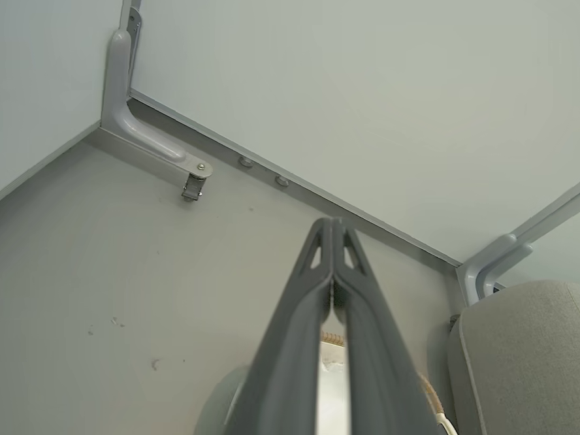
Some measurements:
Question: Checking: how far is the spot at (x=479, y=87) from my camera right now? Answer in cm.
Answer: Its depth is about 58.0cm.

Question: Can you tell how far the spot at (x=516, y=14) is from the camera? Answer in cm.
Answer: Looks like 49.7cm.

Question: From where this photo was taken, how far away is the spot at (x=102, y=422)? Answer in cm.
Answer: The spot at (x=102, y=422) sits about 40.0cm away.

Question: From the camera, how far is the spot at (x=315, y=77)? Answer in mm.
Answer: Roughly 637mm from the viewpoint.

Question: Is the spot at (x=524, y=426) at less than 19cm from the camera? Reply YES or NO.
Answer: NO.

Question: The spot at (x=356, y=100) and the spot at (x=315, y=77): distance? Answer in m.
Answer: About 0.095m, straight-line.

